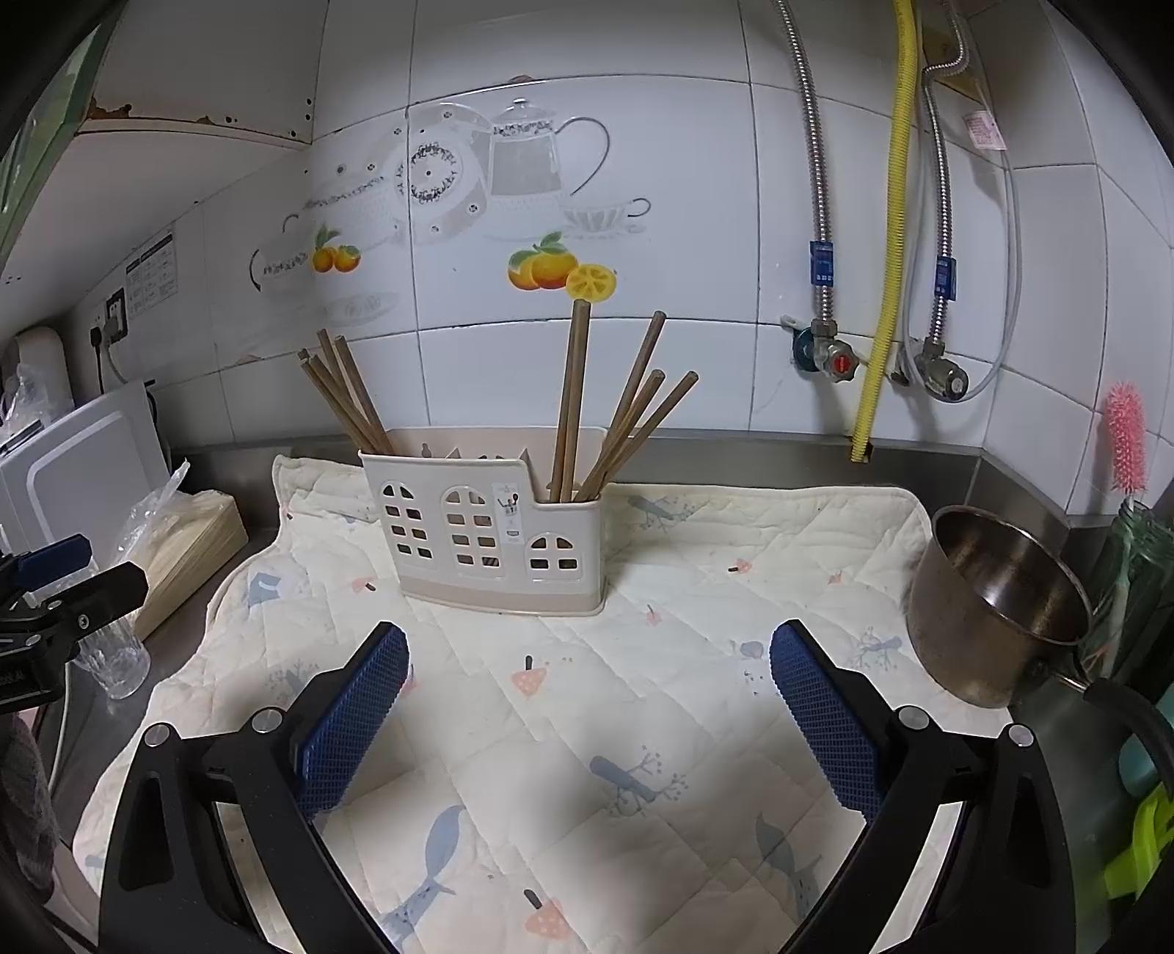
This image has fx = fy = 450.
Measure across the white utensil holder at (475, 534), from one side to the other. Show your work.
Real size: about 15.4 cm
Opposite edges: (481, 428), (483, 609)
Apparent size = sqrt((483 - 481)^2 + (609 - 428)^2) = 181 px
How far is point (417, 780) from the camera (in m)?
0.230
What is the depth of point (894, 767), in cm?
5.5
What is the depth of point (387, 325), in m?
0.413
